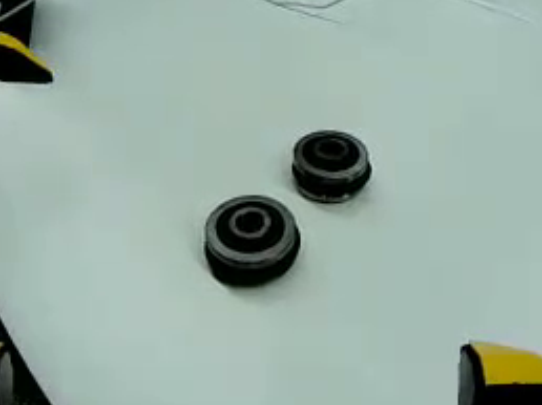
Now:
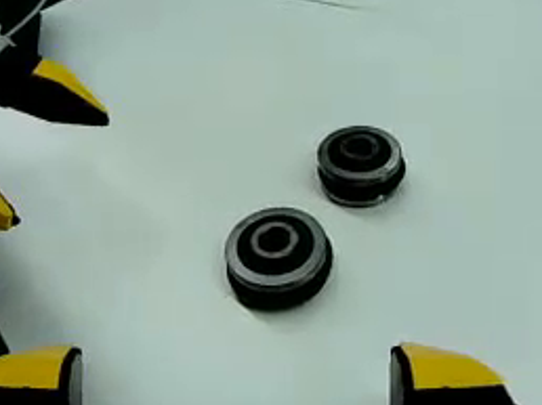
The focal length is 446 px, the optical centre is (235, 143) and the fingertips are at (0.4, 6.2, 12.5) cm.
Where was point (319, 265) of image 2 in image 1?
[288, 248]
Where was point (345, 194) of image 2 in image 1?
[314, 189]
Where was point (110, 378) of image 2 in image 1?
[87, 336]
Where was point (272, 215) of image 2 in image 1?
[249, 201]
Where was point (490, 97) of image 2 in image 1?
[457, 116]
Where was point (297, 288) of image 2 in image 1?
[267, 266]
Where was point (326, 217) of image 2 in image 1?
[296, 208]
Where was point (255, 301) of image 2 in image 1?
[227, 275]
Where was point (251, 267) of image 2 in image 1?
[227, 244]
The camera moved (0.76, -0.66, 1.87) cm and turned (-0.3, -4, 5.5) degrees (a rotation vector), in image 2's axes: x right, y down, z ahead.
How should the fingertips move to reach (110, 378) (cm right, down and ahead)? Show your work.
Match in image 1: (87, 336)
Lens distortion: too large to triangulate
Depth ≈ 15.7 cm
Right of the camera ≈ -5.0 cm
Down from the camera ≈ 9.5 cm
Offset = (right, down, depth) - fingertips = (-5.0, 9.5, 15.7) - (0.4, 6.2, 12.5) = (-5.4, 3.3, 3.2) cm
Between the fingers? no
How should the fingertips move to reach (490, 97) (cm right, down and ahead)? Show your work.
Match in image 1: (457, 116)
Lens distortion: too large to triangulate
Depth ≈ 25.7 cm
Right of the camera ≈ 16.7 cm
Down from the camera ≈ -3.1 cm
Offset = (right, down, depth) - fingertips = (16.7, -3.1, 25.7) - (0.4, 6.2, 12.5) = (16.3, -9.3, 13.2) cm
Between the fingers? no
